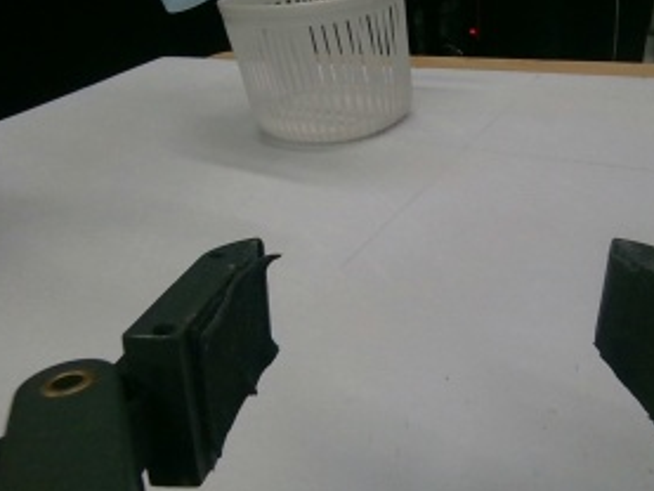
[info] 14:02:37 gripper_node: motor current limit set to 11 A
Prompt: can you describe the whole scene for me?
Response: two dark gripper fingers are spread apart in the foreground over a mostly empty white surface. a white slotted basket stands towards the back, partly cut off by the top of the photo. the background behind the table is very dark, with a small red light showing.

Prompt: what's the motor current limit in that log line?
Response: it's set to 11 A.

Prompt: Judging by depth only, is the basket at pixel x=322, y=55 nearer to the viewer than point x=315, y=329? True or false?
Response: false

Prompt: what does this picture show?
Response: a white plastic basket sits near the far edge of a white table, with the dark jaws of a gripper open in the foreground.

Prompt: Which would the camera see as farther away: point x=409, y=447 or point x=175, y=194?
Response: point x=175, y=194

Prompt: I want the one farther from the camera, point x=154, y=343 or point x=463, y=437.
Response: point x=463, y=437

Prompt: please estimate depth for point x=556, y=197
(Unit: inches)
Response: 10.1

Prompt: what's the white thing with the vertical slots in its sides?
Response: it's a plastic basket.

